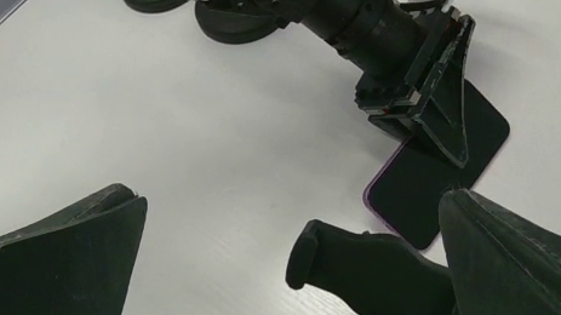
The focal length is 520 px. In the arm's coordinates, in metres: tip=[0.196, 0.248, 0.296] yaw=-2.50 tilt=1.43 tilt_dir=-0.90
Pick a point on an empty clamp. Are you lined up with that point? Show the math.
Empty clamp: at (370, 269)
Where the gripper would land if lowered vertically: (328, 281)
Offset right in the picture: about 0.018 m
Offset up in the picture: about 0.004 m
Picture right, in the arm's axes = (cos(yaw), sin(yaw)) = (cos(-2.50), sin(-2.50)) = (-0.801, -0.598)
Picture up, in the arm's axes = (-sin(yaw), cos(yaw)) = (0.598, -0.801)
Move = offset right * picture right + offset up * picture up = 0.018 * (-0.801, -0.598) + 0.004 * (0.598, -0.801) = (-0.012, -0.014) m
New position = tip + move = (0.196, 0.248) + (-0.012, -0.014) = (0.184, 0.234) m
Length of the move = sqrt((-0.012)^2 + (-0.014)^2) = 0.018 m
Lined up (within 0.02 m)? 0.018 < 0.02, so yes
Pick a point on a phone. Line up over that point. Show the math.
Phone: at (430, 172)
Where the gripper would land if lowered vertically: (328, 281)
Offset right in the picture: about 0.067 m
Offset up in the picture: about 0.148 m
Picture right, in the arm's axes = (cos(yaw), sin(yaw)) = (cos(-2.50), sin(-2.50)) = (-0.801, -0.598)
Picture up, in the arm's axes = (-sin(yaw), cos(yaw)) = (0.598, -0.801)
Move = offset right * picture right + offset up * picture up = 0.067 * (-0.801, -0.598) + 0.148 * (0.598, -0.801) = (0.035, -0.159) m
New position = tip + move = (0.196, 0.248) + (0.035, -0.159) = (0.231, 0.089) m
Length of the move = sqrt(0.035^2 + (-0.159)^2) = 0.163 m
Lined up before moving (within 0.02 m)? 0.163 >= 0.02, so no
